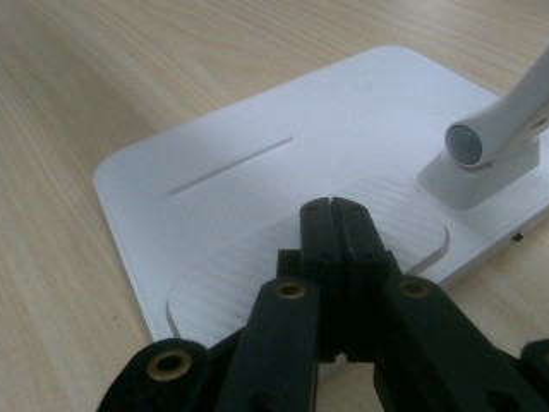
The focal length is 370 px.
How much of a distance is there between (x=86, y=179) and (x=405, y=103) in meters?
0.15

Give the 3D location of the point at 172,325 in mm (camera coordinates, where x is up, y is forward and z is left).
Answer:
(-30, 95, 26)

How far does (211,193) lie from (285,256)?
0.06 m

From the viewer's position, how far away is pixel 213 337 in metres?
0.09

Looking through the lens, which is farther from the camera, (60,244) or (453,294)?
(60,244)

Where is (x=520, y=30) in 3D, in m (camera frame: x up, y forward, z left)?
(0.114, 0.231, -0.159)

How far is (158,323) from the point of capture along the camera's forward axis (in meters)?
0.10

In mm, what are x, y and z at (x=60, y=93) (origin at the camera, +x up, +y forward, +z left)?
(64, 219, 121)

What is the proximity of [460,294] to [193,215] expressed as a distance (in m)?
0.10

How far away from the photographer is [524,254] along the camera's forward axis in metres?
0.13

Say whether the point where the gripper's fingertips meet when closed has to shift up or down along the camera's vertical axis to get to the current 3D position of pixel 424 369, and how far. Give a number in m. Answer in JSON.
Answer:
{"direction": "down", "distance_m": 0.017}

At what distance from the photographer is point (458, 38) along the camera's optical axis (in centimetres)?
22.9

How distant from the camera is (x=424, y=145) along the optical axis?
0.15m

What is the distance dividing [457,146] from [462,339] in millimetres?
71

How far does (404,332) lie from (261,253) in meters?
0.05

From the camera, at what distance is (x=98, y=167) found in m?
0.17

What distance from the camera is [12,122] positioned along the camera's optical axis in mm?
205

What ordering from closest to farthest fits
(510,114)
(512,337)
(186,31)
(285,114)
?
(510,114) < (512,337) < (285,114) < (186,31)

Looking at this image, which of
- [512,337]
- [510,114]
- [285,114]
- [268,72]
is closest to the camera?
[510,114]

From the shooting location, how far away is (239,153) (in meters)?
0.16

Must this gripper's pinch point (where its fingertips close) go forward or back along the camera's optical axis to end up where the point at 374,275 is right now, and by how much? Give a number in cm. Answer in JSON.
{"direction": "back", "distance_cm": 3.8}

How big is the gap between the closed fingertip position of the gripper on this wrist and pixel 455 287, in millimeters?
55

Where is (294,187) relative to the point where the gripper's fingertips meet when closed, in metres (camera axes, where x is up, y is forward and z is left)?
(0.013, 0.025, 0.008)

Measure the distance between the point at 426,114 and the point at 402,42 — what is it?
0.09 metres

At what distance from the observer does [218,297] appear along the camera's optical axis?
0.311 feet

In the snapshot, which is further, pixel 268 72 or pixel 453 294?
pixel 268 72

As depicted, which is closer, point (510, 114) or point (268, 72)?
point (510, 114)
